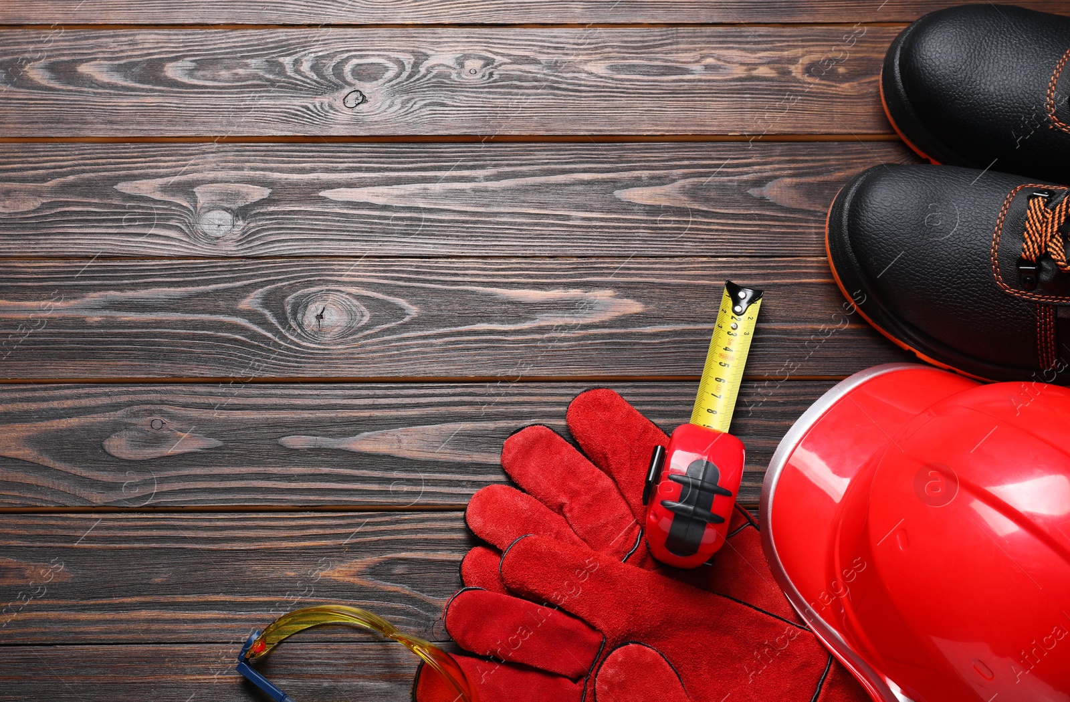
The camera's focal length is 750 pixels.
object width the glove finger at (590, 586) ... 37 mm
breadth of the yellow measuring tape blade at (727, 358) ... 25 mm
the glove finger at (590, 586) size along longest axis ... 103 mm
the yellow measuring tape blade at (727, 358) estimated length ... 88 mm
